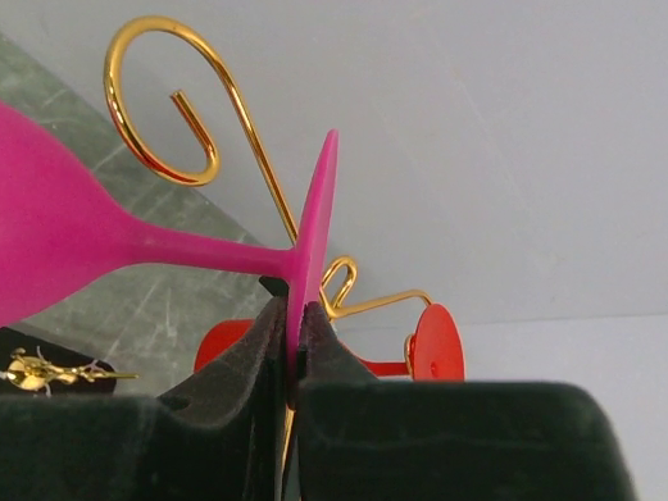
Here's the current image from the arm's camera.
> Checking: how far is the surface at (650, 286) from my camera right now, in inches?
18.1
> Estimate the camera's range to the surface at (86, 13). I need it in inches.
13.8
> Find the distance between the surface at (101, 359) and the camera. I need it in inches.
16.3
